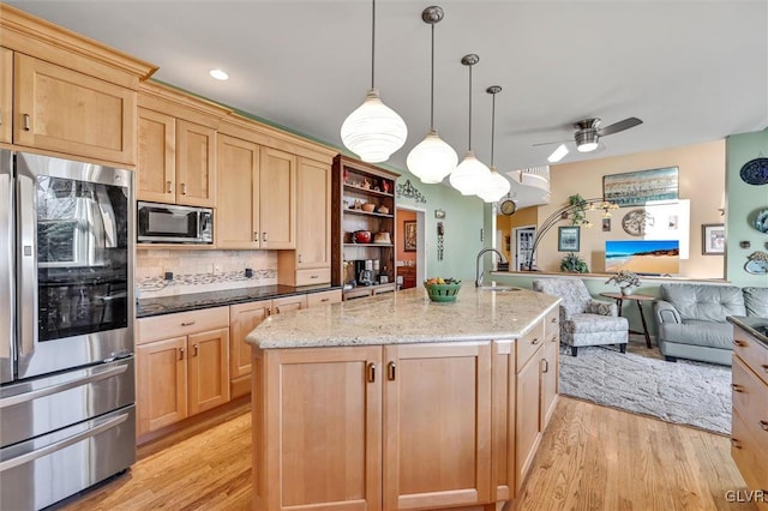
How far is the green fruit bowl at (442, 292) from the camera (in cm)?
235.4
